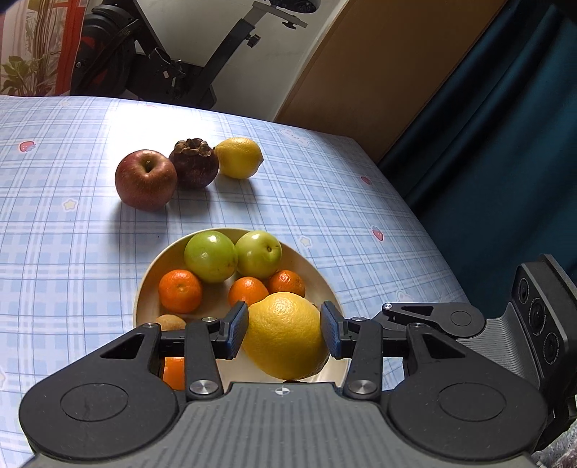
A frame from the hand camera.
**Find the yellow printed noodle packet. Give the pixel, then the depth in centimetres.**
Yellow printed noodle packet not found

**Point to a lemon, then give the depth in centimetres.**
[240, 157], 32 centimeters

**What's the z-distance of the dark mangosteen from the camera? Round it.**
About 27 centimeters

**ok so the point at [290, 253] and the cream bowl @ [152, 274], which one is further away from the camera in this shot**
The point at [290, 253]

